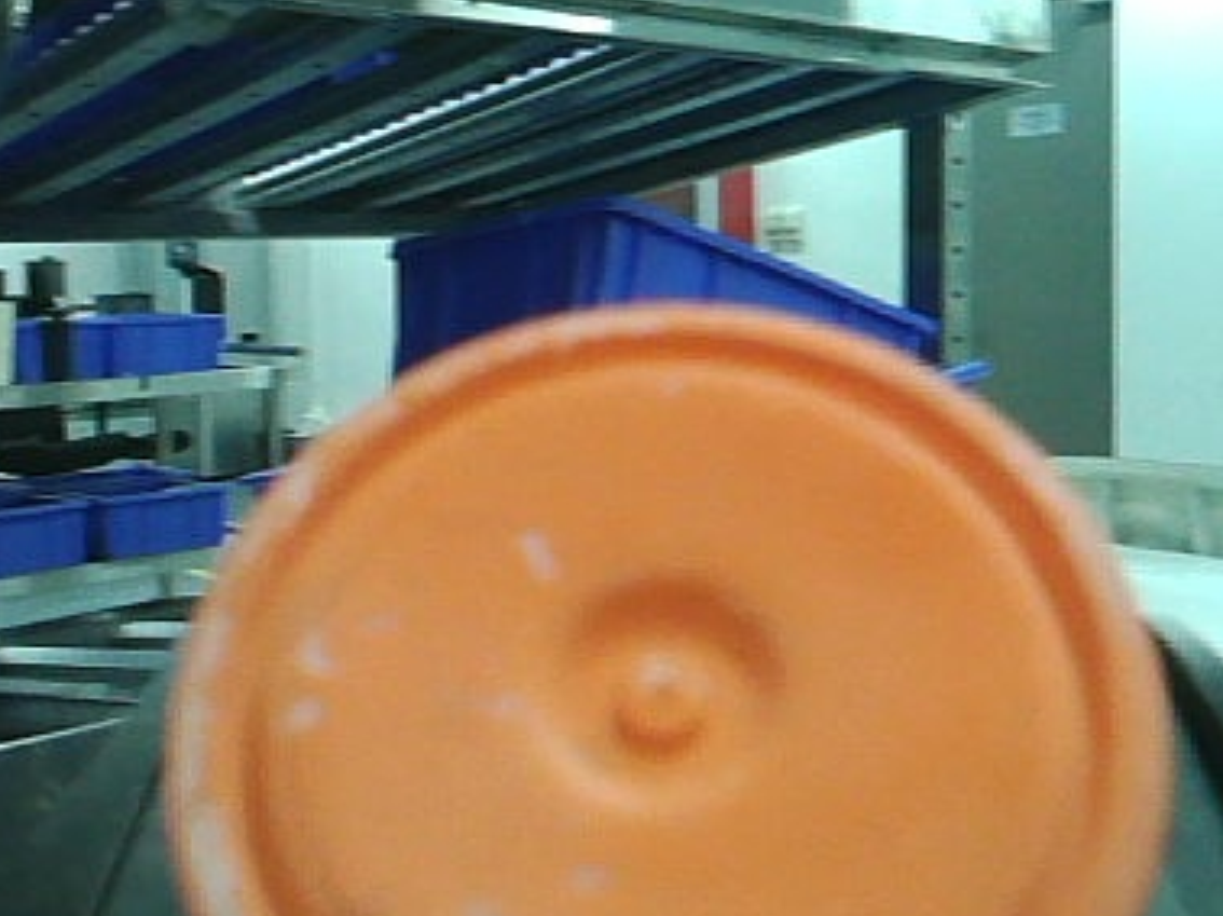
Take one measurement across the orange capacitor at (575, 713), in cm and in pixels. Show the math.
Physical size ≈ 5.0 cm
Opposite edges: (173, 713), (1166, 713)
Size in the image = 1166 − 173 = 993 px
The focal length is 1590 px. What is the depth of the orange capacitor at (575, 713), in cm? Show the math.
Depth = focal length × physical size / size in the image = 1590 × 5.0 / 993 = 8.0 cm
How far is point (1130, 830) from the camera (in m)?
0.076
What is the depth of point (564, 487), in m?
0.088
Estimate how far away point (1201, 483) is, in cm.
296.4
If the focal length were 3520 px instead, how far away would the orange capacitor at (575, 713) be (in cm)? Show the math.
Depth = focal length × physical size / size in the image = 3520 × 5.0 / 993 = 17.7 cm
